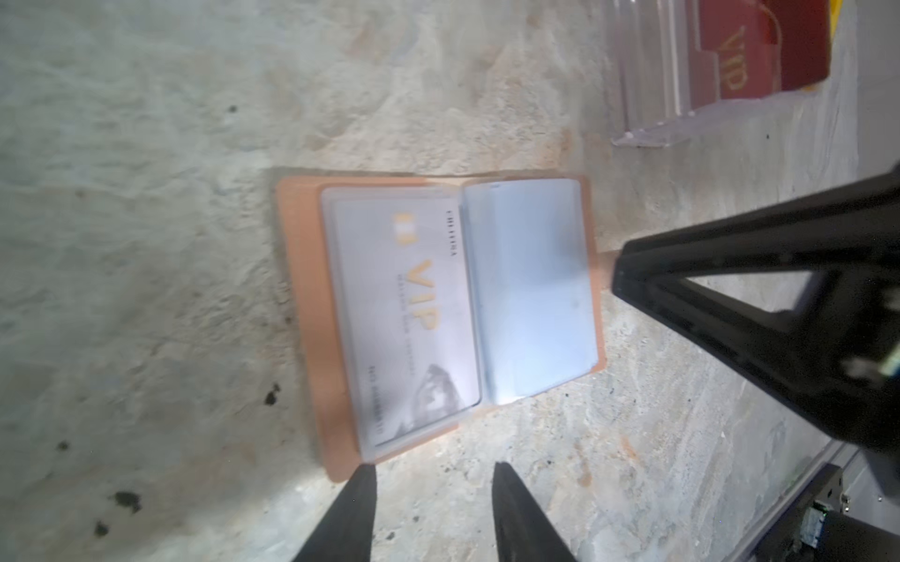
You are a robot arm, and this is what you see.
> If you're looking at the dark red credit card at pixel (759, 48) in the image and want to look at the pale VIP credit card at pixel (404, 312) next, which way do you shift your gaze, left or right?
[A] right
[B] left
B
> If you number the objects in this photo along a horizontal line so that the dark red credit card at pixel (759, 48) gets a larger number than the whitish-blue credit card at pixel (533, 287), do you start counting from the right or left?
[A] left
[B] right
A
